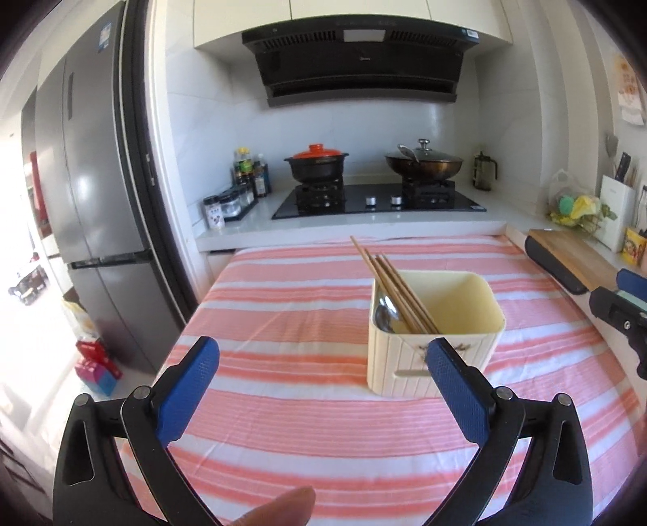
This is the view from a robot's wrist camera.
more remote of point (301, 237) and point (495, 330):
point (301, 237)
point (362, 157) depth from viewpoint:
111 centimeters
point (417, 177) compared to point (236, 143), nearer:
point (417, 177)
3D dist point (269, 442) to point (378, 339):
19 centimeters
